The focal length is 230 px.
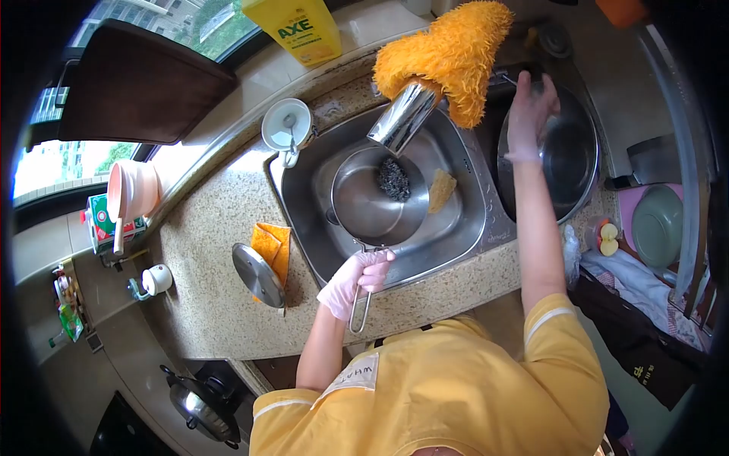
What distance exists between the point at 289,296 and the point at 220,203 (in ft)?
0.99

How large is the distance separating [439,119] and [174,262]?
95.8 cm

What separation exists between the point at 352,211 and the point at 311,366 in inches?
12.74

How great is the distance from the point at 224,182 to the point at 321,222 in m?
0.29

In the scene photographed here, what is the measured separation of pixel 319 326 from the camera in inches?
14.70

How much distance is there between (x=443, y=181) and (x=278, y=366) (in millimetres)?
937

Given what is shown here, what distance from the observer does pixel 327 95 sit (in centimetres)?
42.1

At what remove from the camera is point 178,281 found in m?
0.61

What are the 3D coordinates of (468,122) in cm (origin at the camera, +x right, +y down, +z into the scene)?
(7.5, -8.6, 15.1)

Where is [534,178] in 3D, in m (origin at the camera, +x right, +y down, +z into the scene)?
(0.229, -0.078, 0.257)

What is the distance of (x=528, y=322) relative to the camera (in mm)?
243

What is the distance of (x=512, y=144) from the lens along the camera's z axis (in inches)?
10.83

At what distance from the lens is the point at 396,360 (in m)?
0.31

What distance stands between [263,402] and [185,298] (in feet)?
2.02

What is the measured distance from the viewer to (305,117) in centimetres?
40.2

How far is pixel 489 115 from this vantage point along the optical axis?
512 millimetres

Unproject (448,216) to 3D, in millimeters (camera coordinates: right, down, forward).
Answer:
(220, -51, 626)

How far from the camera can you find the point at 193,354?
716mm
